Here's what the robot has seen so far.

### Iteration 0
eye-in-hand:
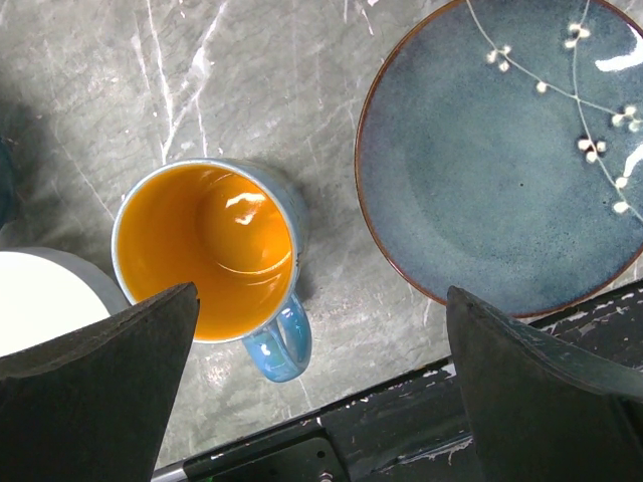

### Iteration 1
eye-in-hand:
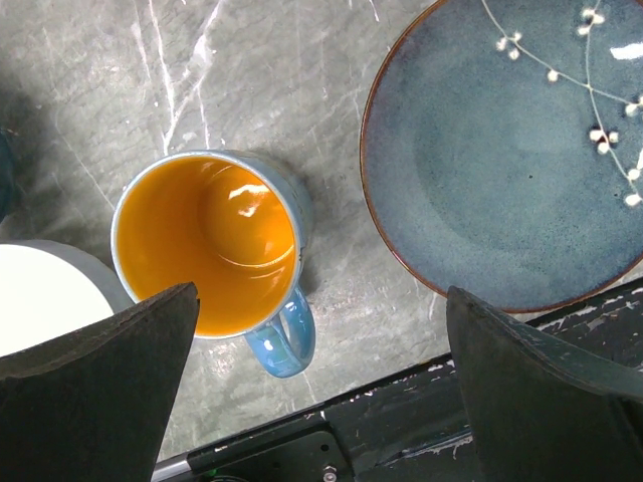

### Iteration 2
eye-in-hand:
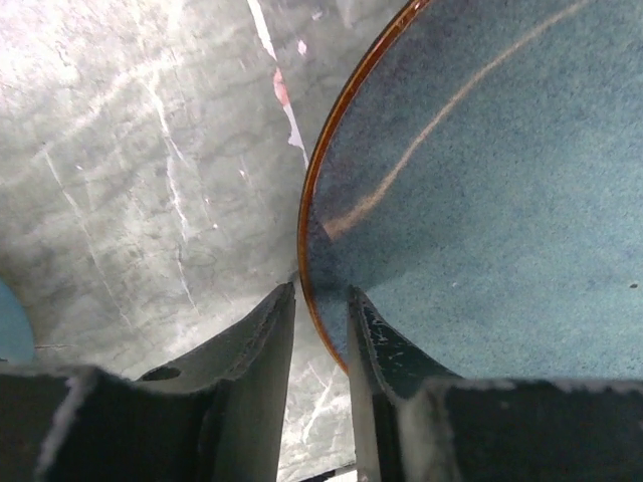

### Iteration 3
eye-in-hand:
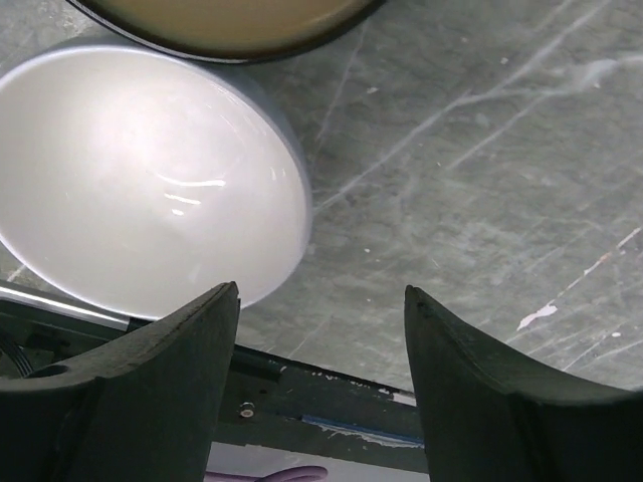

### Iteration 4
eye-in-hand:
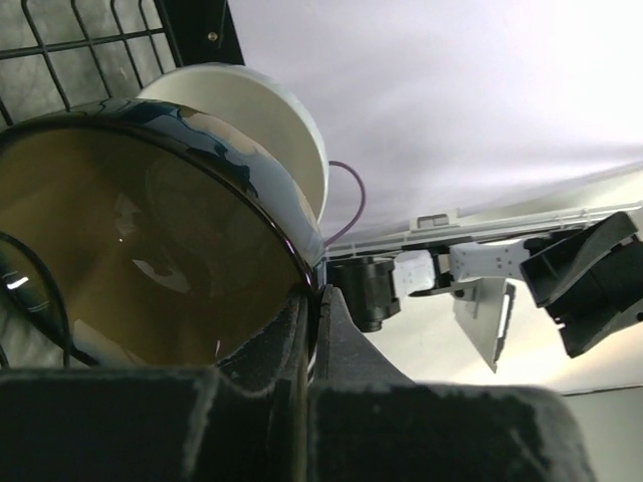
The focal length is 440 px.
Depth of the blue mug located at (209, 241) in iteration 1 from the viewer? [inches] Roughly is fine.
Roughly 12 in.
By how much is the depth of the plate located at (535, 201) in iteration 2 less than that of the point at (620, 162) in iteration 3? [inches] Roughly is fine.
4 in.
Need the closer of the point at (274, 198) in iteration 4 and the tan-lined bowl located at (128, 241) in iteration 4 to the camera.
The point at (274, 198) in iteration 4.
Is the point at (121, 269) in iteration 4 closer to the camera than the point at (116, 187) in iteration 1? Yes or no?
Yes.
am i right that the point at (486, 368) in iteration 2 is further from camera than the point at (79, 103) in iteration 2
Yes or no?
Yes.
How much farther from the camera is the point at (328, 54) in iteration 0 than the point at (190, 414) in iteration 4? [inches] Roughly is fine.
10 in.
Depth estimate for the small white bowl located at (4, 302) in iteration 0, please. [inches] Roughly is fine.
Roughly 10 in.
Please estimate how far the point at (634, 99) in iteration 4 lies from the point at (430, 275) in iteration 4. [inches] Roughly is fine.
Roughly 19 in.
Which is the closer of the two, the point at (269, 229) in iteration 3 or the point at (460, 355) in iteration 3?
The point at (460, 355) in iteration 3.
